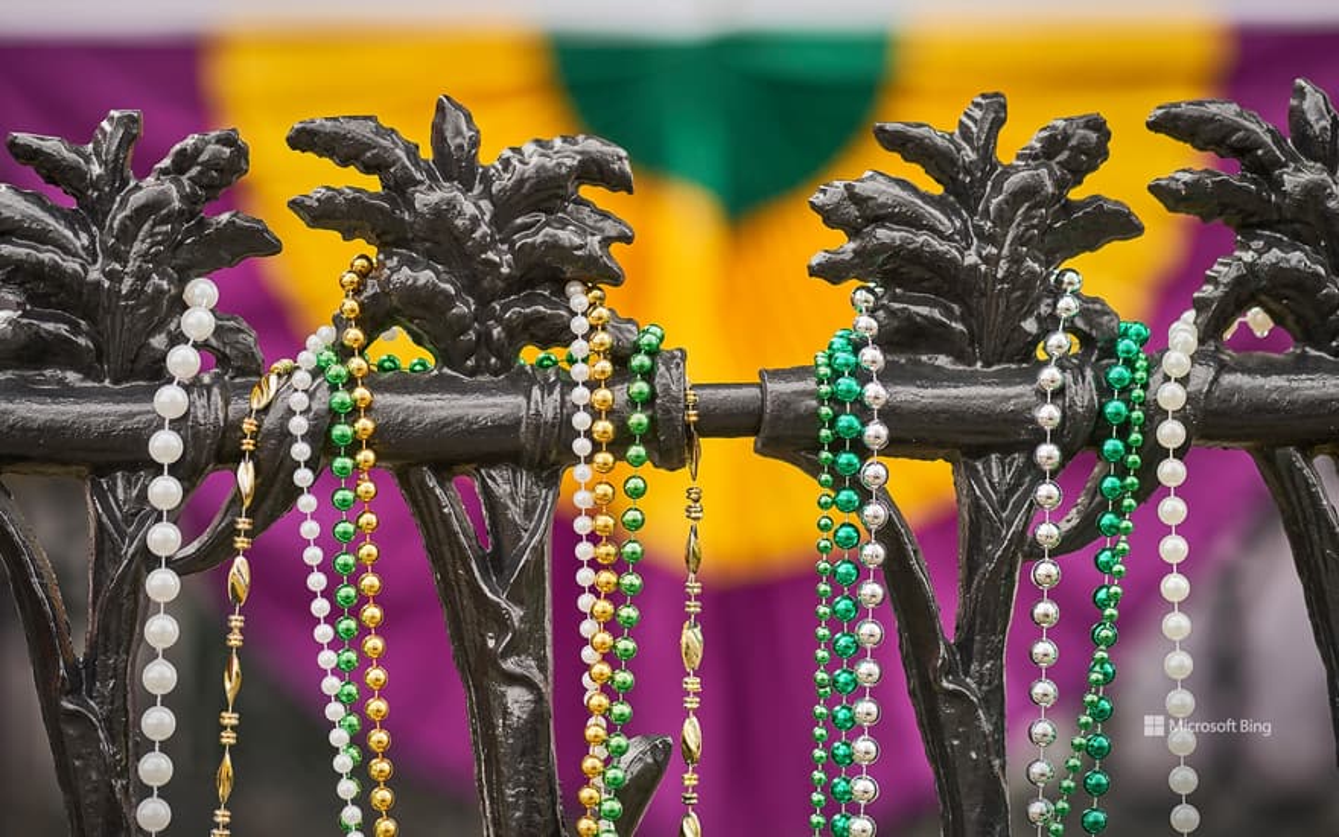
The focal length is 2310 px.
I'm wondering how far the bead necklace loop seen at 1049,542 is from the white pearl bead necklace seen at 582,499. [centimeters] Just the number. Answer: 15.8
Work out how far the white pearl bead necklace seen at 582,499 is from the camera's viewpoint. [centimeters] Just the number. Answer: 76.7
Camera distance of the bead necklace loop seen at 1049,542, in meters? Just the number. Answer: 0.779
